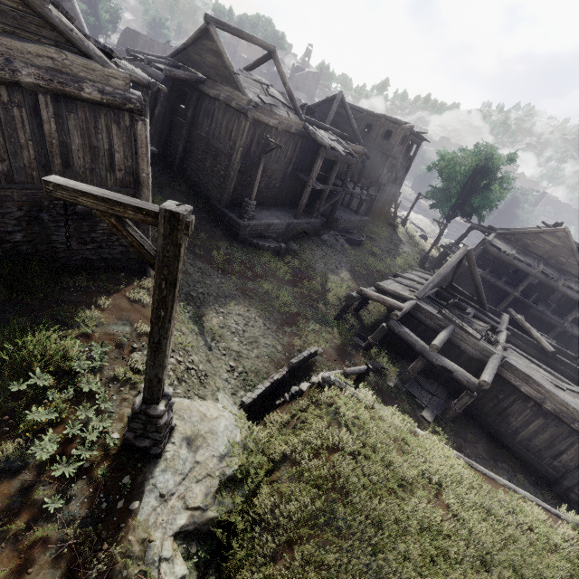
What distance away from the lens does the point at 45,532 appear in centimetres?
420

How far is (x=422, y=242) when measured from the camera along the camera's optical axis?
38625mm

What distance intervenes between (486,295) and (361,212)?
51.9 feet

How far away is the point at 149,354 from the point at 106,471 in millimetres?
2379

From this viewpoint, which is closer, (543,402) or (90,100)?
(90,100)

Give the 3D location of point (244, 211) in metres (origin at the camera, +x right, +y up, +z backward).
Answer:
(-2.69, 4.70, -17.39)

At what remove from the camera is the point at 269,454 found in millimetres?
6590

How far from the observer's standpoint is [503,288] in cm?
2639

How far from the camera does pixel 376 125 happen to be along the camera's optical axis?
1165 inches

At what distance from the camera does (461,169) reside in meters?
35.7

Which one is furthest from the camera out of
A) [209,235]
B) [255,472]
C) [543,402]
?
[209,235]

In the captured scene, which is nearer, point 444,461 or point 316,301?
point 444,461

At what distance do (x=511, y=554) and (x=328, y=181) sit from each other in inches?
815

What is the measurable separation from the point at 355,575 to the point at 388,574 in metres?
0.58

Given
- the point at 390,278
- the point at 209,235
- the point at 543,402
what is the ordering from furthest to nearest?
the point at 390,278 → the point at 209,235 → the point at 543,402

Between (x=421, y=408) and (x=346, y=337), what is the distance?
186 inches

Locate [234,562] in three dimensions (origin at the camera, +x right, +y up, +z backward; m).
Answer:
(-0.95, -4.75, -5.04)

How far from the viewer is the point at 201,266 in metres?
14.4

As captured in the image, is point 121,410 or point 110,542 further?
point 121,410

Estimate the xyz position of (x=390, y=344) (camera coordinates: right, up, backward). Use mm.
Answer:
(5798, -3146, -16641)

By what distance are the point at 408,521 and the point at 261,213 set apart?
17834 millimetres

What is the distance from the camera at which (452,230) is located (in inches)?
2655

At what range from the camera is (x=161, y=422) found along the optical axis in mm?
5094
